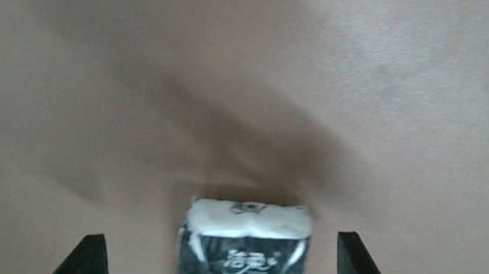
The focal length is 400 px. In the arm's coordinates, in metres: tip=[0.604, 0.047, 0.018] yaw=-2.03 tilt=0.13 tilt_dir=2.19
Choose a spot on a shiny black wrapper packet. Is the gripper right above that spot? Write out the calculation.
Shiny black wrapper packet: pixel (241, 271)
Going straight down, the gripper lands at: (222, 240)
Offset right in the image ~ 0.008 m
Offset up in the image ~ -0.009 m
Image right, in the arm's axes = (cos(yaw), sin(yaw)) = (cos(-2.03), sin(-2.03)) = (-0.443, -0.896)
Image up, in the arm's axes = (-sin(yaw), cos(yaw)) = (0.896, -0.443)
Move = offset right * image right + offset up * image up = 0.008 * (-0.443, -0.896) + (-0.009) * (0.896, -0.443) = (-0.012, -0.003) m
Target = tip + move = (0.604, 0.047) + (-0.012, -0.003) = (0.592, 0.044) m
Length of the move = sqrt((-0.012)**2 + (-0.003)**2) = 0.012 m
Lined up (within 0.02 m)? 0.012 < 0.02, so yes
